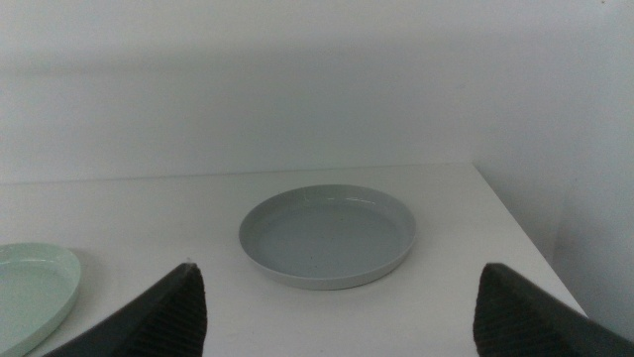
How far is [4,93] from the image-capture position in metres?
0.616

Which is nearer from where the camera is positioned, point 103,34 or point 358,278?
point 358,278

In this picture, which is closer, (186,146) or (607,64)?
(607,64)

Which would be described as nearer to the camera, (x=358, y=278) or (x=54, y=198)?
(x=358, y=278)

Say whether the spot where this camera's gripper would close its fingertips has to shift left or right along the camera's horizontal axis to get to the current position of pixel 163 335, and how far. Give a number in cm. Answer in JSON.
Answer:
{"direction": "left", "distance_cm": 3.8}

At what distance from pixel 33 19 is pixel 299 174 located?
0.397 m

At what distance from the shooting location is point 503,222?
1.674ft

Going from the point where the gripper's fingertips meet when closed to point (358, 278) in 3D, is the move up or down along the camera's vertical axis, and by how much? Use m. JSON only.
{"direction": "down", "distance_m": 0.060}

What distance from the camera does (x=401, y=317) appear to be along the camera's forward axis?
38.1cm

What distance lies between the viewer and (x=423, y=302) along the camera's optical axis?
15.60 inches

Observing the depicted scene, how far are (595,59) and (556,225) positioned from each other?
0.842ft

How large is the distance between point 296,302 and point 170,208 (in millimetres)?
249

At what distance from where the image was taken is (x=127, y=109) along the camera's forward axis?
2.053 ft

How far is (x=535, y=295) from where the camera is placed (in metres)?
0.096

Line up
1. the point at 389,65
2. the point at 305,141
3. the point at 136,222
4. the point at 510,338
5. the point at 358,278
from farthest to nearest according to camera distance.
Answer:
the point at 305,141, the point at 389,65, the point at 136,222, the point at 358,278, the point at 510,338

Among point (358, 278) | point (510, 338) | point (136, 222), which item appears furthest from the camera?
point (136, 222)

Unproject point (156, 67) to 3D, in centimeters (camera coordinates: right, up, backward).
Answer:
(-21.4, 14.6, -59.9)

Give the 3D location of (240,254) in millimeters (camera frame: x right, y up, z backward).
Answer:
(-82, -81, -476)

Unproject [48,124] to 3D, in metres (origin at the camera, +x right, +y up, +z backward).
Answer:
(-0.380, 0.075, -0.636)

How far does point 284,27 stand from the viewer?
1.878ft

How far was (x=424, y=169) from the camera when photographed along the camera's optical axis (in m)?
0.649

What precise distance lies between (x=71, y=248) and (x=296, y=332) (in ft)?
0.944

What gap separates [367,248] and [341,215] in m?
0.071

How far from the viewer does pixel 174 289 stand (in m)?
0.099

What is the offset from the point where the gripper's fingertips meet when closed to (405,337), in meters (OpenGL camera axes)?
(0.064, -0.097, -0.242)

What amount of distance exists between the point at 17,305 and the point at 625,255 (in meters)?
0.648

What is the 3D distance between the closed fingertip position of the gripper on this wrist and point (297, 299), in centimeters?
29.9
